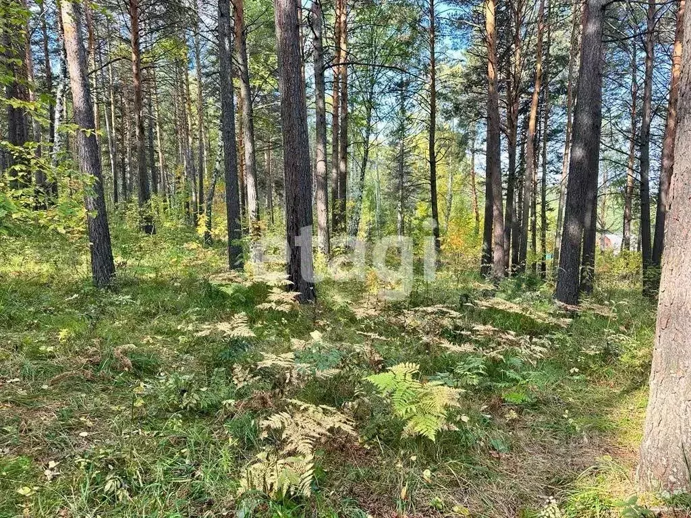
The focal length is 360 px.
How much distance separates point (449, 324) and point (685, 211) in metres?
2.92

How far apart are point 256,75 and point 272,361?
11.8 metres

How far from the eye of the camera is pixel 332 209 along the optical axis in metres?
12.4

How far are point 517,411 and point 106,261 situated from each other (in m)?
6.80

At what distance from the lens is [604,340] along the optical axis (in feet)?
16.0

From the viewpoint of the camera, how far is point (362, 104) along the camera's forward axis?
1298cm

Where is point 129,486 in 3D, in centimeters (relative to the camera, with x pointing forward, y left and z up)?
(214, 128, -134)

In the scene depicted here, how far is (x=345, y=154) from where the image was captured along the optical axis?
1177 cm

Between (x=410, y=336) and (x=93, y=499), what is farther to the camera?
(x=410, y=336)

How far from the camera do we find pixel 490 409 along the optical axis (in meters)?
3.30

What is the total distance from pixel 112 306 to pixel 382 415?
179 inches

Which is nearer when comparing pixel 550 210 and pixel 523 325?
pixel 523 325

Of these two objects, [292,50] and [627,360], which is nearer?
[627,360]

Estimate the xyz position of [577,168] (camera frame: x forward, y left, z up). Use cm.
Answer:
(646, -413, 160)

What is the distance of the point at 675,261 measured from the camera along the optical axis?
2.17m

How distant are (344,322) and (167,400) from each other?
110 inches

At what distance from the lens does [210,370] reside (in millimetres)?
3674

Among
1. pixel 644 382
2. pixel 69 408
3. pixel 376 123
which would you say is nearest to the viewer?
pixel 69 408

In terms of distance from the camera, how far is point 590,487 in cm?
233

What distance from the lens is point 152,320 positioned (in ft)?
16.4

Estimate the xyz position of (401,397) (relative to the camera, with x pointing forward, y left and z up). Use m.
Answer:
(2.70, -0.41, -1.03)

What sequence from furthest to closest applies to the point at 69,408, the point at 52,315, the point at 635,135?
the point at 635,135
the point at 52,315
the point at 69,408

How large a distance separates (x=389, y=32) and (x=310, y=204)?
10923 mm
